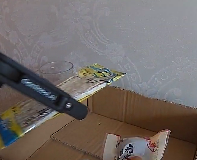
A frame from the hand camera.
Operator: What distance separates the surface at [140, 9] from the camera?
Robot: 39.8 centimetres
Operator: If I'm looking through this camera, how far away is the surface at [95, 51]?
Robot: 49.0 centimetres
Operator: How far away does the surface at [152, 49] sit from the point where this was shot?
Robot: 41.2 centimetres
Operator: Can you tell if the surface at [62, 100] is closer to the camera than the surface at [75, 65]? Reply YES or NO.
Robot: YES
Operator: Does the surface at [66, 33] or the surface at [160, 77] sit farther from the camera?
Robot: the surface at [66, 33]
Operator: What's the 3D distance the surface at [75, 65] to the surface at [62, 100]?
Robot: 35.0 centimetres
